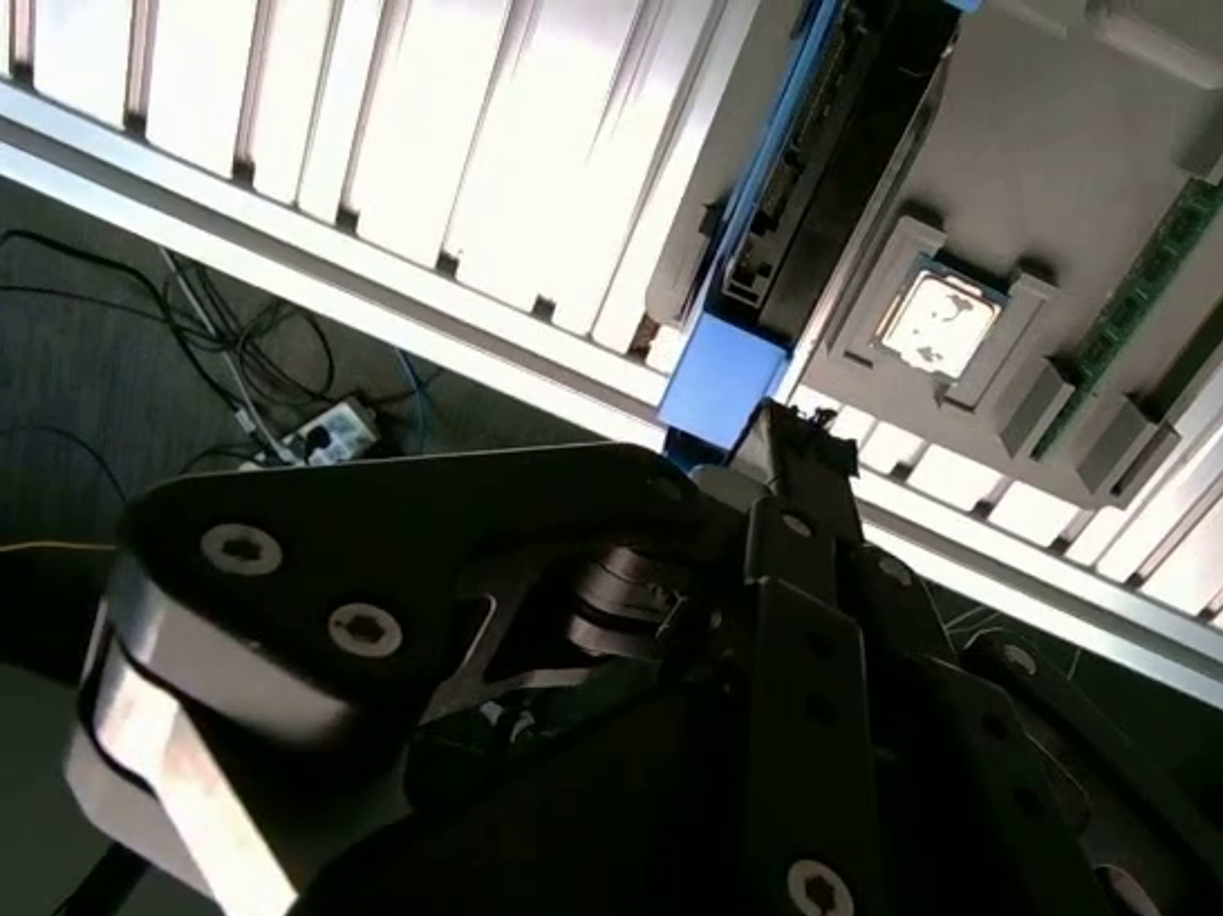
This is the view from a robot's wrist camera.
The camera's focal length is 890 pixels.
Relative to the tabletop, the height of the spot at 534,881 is 11.4 in.
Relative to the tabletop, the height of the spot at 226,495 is 10.4 in.
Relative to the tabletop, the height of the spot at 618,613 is 9.5 in.
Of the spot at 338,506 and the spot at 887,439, the spot at 338,506 is higher.
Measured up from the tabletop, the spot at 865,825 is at 11.0 in.
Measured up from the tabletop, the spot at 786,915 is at 11.4 in.
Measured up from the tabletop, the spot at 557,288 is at 0.0 in.
